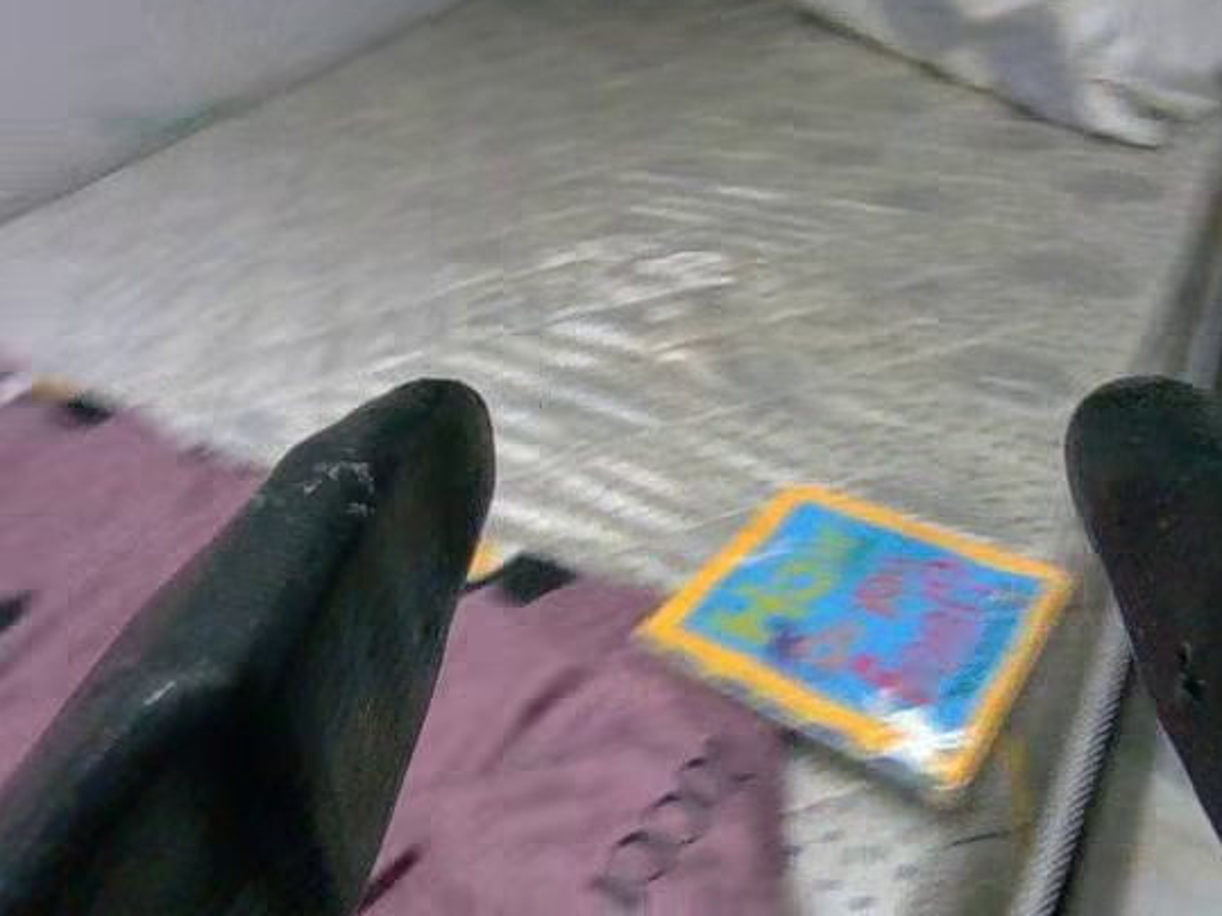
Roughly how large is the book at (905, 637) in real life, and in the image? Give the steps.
Actual span ≈ 18.3 cm
Edge pixels: (729, 547), (1016, 694)
Apparent span = √((1016 - 729)² + (694 - 547)²) = 322 px
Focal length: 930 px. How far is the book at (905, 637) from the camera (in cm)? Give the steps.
Distance = focal length · actual span / apparent span = 930 · 18.3 / 322 = 52.9 cm
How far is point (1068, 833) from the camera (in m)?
0.465
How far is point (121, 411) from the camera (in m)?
0.793
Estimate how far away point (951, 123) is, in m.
1.017
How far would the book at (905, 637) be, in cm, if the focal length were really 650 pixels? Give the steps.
Distance = focal length · actual span / apparent span = 650 · 18.3 / 322 = 36.9 cm
